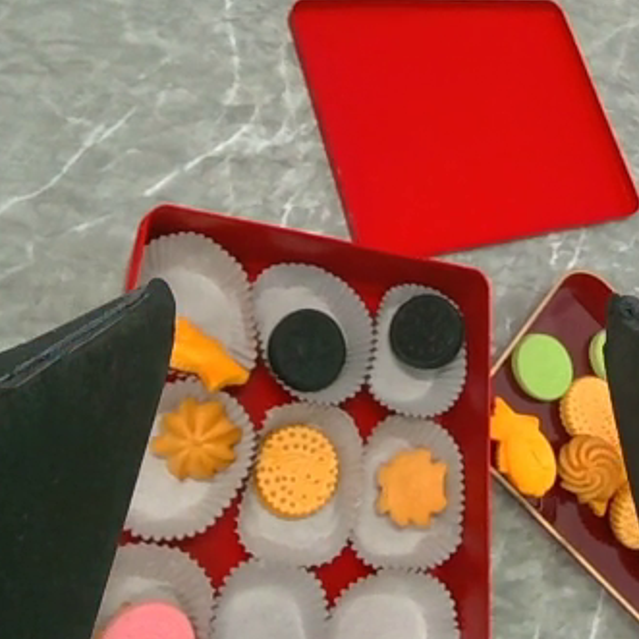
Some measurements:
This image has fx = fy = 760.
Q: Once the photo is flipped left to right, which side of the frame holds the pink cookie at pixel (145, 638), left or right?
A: right
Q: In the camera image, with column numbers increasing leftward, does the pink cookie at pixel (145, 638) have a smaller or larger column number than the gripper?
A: larger
